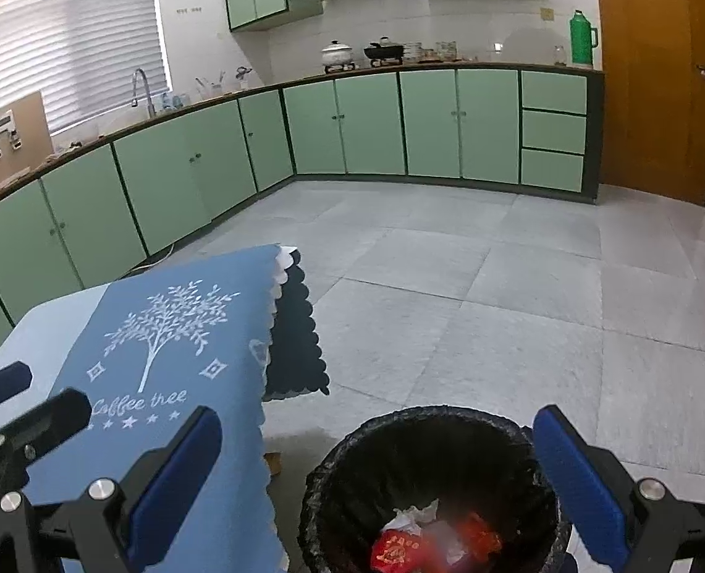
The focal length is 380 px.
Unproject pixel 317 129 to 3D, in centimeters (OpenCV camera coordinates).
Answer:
(-25.2, -109.2, 247.7)

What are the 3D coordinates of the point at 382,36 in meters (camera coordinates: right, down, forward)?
(0.182, -1.836, 2.331)

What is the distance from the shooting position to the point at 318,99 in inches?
92.22

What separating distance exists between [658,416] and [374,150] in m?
2.16

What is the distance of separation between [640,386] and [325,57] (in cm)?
262.5

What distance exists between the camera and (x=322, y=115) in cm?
240.1

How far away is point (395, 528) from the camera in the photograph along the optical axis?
532 millimetres

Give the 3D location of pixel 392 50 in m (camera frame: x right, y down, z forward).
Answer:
(0.226, -1.519, 2.091)

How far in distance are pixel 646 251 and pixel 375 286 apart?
48.50 inches

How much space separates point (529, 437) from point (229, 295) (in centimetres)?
44.5

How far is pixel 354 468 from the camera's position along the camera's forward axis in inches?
19.72

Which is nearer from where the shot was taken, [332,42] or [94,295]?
[94,295]

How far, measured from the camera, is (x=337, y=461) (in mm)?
480

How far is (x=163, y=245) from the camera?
1.94 m

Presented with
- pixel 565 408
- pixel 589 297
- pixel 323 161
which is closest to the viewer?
pixel 565 408

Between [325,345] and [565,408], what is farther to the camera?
[325,345]

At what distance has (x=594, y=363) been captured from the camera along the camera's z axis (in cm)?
88.4

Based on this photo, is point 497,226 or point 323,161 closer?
point 497,226

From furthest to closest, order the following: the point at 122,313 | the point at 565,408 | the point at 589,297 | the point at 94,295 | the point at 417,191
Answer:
the point at 417,191
the point at 589,297
the point at 565,408
the point at 94,295
the point at 122,313

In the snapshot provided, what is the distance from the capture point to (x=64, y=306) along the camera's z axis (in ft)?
1.82

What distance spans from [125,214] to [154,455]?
2.02 meters

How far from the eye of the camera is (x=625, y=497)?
0.06 m

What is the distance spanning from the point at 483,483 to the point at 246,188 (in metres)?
2.30
